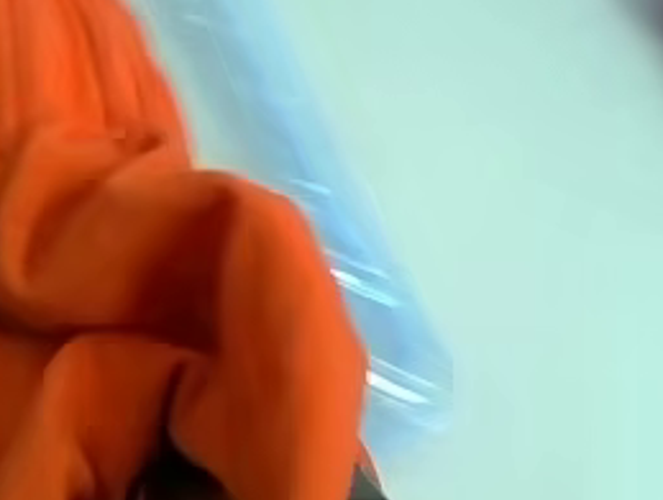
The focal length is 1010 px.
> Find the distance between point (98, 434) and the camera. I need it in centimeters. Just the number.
7.9
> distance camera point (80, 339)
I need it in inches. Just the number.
3.3
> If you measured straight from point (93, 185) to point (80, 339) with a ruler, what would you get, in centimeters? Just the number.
1.7
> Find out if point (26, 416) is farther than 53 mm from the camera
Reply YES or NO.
YES
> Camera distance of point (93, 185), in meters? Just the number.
0.095
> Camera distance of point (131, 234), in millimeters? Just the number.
87
